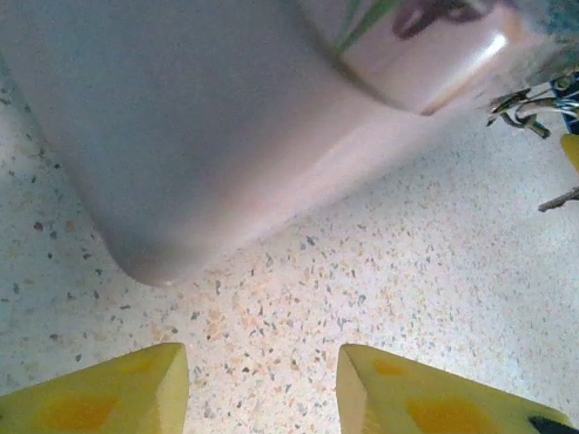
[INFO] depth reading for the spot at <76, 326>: 12 centimetres
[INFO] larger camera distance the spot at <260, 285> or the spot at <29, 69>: the spot at <260, 285>
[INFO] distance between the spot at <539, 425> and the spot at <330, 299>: 13 centimetres
